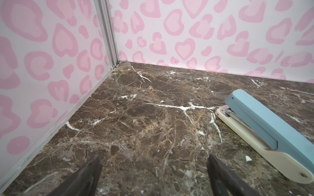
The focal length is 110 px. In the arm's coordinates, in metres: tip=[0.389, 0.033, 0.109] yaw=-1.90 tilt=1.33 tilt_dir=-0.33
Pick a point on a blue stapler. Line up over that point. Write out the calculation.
Blue stapler: at (271, 132)
Going straight down, the gripper lands at: (150, 191)
Error right in the image ≈ 0.192 m
Error up in the image ≈ 0.057 m
Image right, in the arm's axes = (cos(yaw), sin(yaw)) = (cos(-1.90), sin(-1.90)) = (-0.323, -0.946)
Image up, in the arm's axes = (-sin(yaw), cos(yaw)) = (0.946, -0.323)
Move = error right * image right + error up * image up = 0.192 * (-0.323, -0.946) + 0.057 * (0.946, -0.323) = (-0.008, -0.200) m
Goal = tip + move = (0.389, 0.033) + (-0.008, -0.200) = (0.381, -0.167) m
Length of the move = sqrt((-0.008)^2 + (-0.200)^2) = 0.200 m
Lined up to begin with (within 0.02 m)? 0.200 >= 0.02, so no
